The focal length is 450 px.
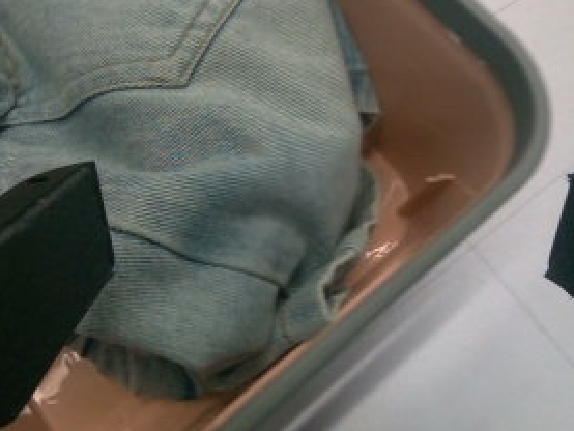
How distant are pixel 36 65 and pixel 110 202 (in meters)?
0.083

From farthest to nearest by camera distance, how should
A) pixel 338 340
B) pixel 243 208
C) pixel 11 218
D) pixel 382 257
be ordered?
pixel 382 257
pixel 243 208
pixel 338 340
pixel 11 218

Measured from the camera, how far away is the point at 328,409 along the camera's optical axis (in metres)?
0.173

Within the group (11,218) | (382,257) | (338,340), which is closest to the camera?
(11,218)

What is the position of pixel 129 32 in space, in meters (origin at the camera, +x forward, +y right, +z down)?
(0.133, -0.046, -0.054)

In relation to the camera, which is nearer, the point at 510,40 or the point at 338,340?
the point at 338,340

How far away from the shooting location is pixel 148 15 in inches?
5.30

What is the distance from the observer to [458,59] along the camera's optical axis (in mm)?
145

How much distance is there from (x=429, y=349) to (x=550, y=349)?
5.3 centimetres

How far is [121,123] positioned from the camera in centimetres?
12.9

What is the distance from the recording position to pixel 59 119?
0.498 feet

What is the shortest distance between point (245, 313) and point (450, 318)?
111 millimetres

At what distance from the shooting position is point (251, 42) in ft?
0.463

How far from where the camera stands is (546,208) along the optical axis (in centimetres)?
20.9

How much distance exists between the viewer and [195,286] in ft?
0.363

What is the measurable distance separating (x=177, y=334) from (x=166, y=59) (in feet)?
0.258

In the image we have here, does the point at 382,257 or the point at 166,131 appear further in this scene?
the point at 382,257

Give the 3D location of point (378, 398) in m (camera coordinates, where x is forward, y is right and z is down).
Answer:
(0.175, 0.036, 0.073)

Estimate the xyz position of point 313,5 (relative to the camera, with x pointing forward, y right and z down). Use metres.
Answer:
(0.157, 0.009, -0.073)

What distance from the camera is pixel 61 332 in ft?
0.242

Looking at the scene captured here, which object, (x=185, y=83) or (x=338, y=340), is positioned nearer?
(x=338, y=340)

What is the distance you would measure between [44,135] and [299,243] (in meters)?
0.093

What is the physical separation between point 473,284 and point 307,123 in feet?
0.362
